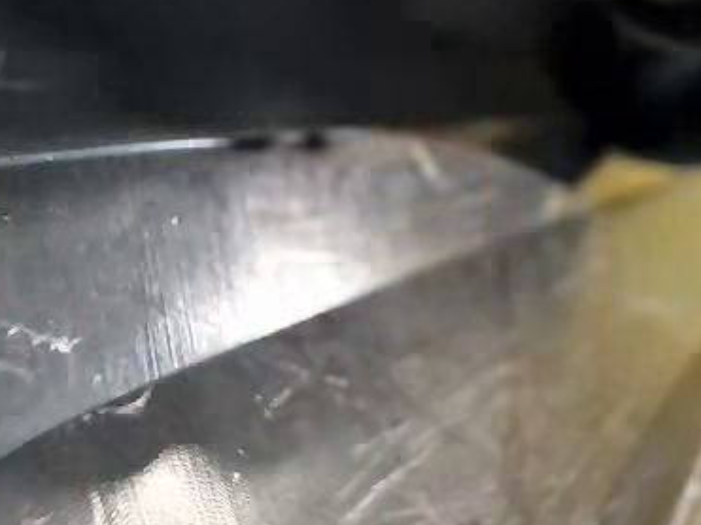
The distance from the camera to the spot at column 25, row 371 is 72 millimeters.
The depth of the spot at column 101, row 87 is 71 millimeters.
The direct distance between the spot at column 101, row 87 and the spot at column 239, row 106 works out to 17 millimeters.
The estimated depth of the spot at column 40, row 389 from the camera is 73 millimeters.
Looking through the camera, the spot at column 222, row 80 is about 76 millimeters away.
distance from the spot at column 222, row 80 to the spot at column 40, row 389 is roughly 44 millimeters
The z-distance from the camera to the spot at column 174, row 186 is 81 millimeters.
